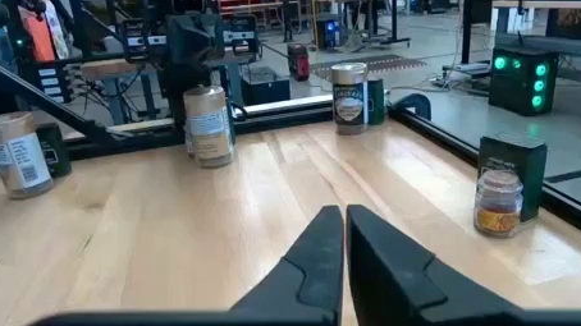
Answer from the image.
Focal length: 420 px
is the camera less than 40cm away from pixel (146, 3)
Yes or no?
No.
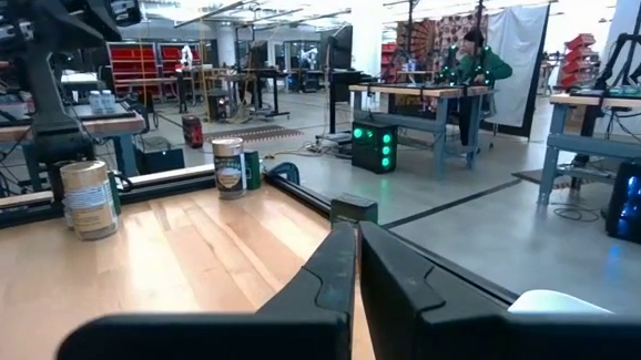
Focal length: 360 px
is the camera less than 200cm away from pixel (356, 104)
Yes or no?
No.
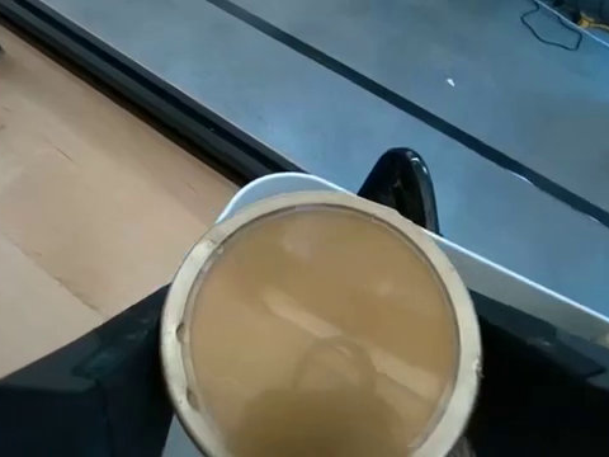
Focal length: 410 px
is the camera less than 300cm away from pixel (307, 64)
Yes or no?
Yes.
